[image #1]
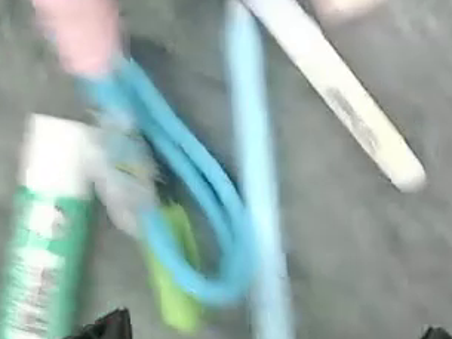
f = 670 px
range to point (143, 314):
21.6 cm.
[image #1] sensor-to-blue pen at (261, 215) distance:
22.4 cm.
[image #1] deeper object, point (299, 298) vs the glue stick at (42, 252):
Point (299, 298).
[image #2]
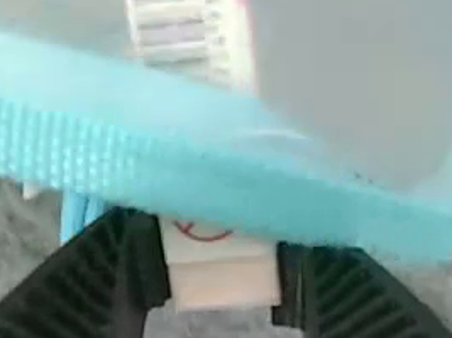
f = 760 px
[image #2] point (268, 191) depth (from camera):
11.9 cm.
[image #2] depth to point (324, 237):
12.4 cm.
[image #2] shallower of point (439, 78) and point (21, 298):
Point (21, 298).
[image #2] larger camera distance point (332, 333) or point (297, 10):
Point (297, 10).
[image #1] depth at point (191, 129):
22.1 cm.
